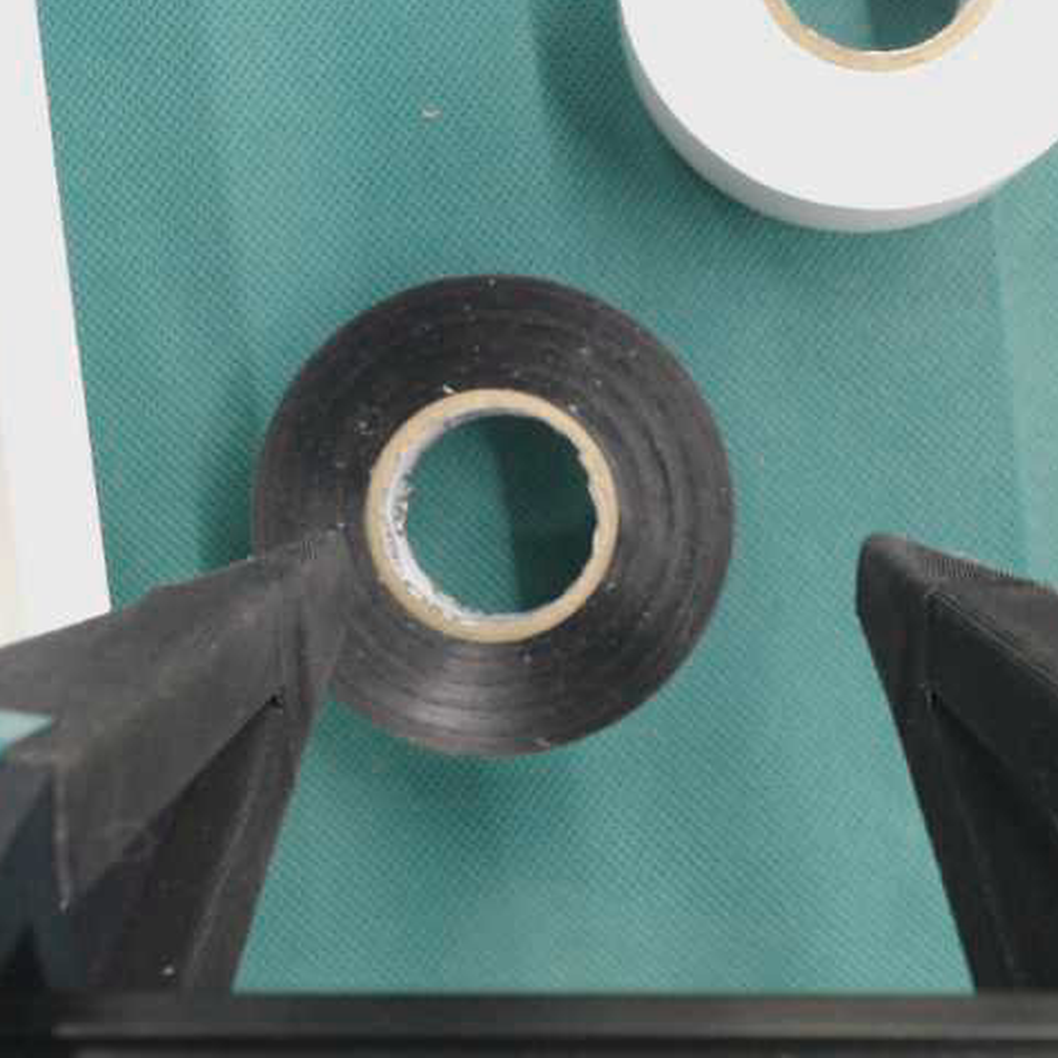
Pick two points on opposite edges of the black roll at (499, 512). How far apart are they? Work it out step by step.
Actual span: about 6.9 cm
Edge pixels: (385, 301), (613, 720)
Span in the image = sqrt((613 - 385)^2 + (720 - 301)^2) = 477 px
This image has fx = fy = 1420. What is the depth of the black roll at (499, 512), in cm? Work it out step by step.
Depth = focal length * actual span / span in the image = 1420 * 6.9 / 477 = 20.5 cm
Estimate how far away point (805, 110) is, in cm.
20.4
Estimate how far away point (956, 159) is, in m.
0.20
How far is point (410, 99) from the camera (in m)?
0.22
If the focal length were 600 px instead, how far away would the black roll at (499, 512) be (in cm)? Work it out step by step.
Depth = focal length * actual span / span in the image = 600 * 6.9 / 477 = 8.7 cm
